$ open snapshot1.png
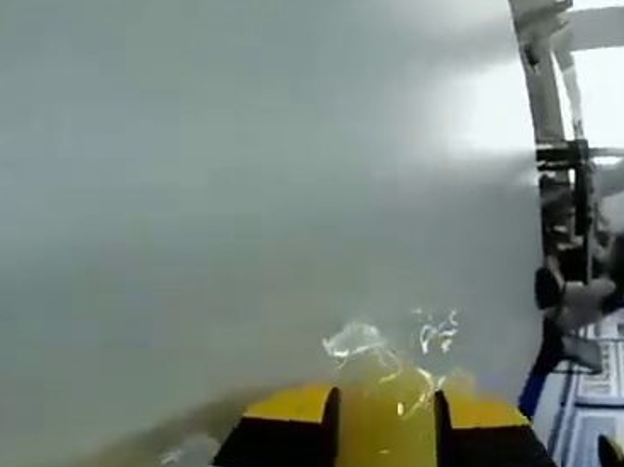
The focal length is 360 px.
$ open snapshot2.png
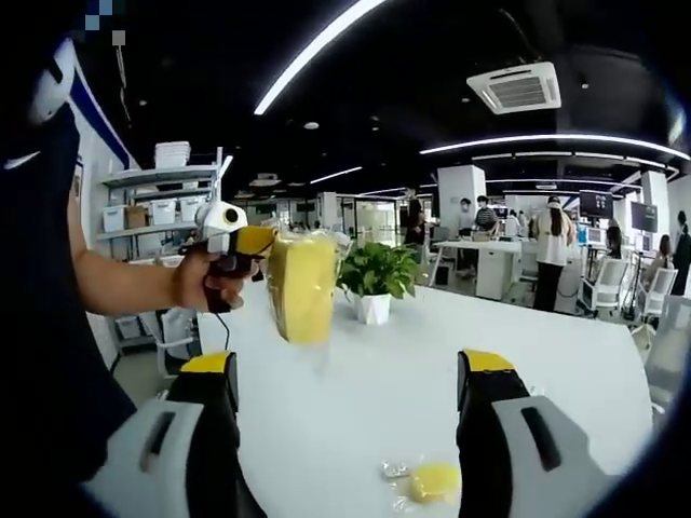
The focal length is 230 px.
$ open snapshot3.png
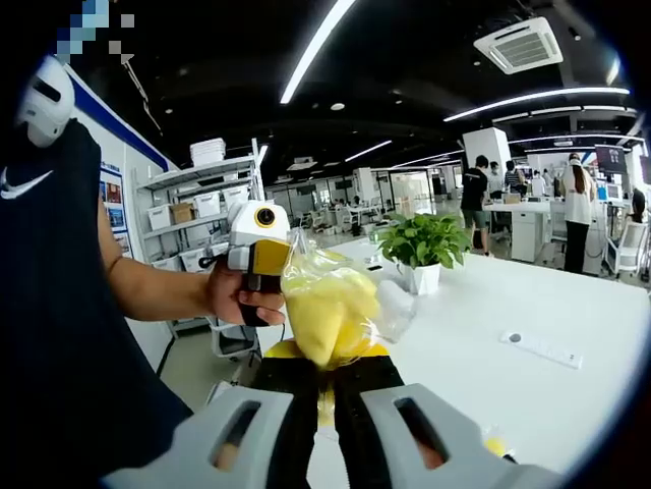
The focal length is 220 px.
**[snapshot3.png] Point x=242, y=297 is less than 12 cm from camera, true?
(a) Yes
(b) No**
(b) No

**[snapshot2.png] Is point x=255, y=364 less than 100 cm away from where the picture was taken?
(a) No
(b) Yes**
(b) Yes

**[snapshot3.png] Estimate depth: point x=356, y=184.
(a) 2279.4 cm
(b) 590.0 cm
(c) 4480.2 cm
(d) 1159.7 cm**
(b) 590.0 cm

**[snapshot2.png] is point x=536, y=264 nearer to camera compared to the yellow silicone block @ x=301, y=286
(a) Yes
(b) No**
(b) No

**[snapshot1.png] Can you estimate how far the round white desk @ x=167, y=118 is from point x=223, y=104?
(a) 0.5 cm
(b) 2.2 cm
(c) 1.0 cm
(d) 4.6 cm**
(b) 2.2 cm

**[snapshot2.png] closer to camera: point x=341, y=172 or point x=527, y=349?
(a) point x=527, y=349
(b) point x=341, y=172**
(a) point x=527, y=349

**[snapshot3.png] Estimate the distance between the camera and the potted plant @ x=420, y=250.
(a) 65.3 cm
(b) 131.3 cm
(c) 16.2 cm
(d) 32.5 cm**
(a) 65.3 cm

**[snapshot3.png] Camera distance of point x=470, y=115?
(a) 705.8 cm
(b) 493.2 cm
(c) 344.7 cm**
(c) 344.7 cm

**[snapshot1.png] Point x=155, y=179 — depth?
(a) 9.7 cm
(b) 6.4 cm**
(a) 9.7 cm

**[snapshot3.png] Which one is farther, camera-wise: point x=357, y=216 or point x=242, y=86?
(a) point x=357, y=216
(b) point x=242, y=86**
(a) point x=357, y=216

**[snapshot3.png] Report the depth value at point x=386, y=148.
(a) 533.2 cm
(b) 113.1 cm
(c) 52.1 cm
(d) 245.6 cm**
(a) 533.2 cm

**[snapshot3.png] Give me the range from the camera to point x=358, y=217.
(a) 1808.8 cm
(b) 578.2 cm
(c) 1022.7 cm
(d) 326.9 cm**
(b) 578.2 cm

